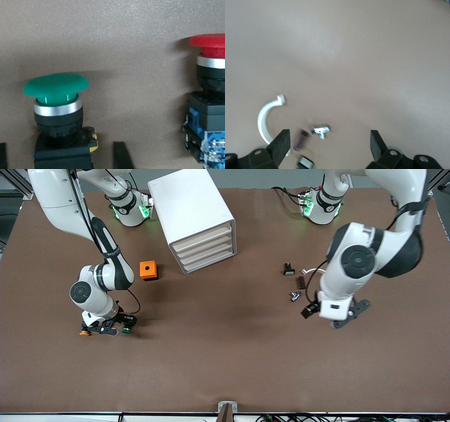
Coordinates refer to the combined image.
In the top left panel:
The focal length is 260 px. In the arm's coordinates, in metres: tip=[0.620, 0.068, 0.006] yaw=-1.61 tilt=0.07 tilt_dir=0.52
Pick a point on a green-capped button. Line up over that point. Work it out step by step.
Green-capped button: pixel (57, 117)
Spot straight below the gripper: (59, 153)
Error right in the picture ≈ 0.002 m
Error up in the picture ≈ 0.028 m
Picture right, in the arm's axes = (cos(yaw), sin(yaw)) = (cos(-1.61), sin(-1.61)) = (-0.039, -0.999)
Picture up, in the arm's axes = (-sin(yaw), cos(yaw)) = (0.999, -0.039)
Move = error right · picture right + error up · picture up = 0.002 · (-0.039, -0.999) + 0.028 · (0.999, -0.039) = (0.028, -0.003) m
Target = tip + move = (0.620, 0.068) + (0.028, -0.003) = (0.648, 0.065) m
Length of the move = √(0.028² + (-0.003)²) = 0.028 m
Lined up to begin with (within 0.02 m)? 0.028 ≥ 0.02, so no
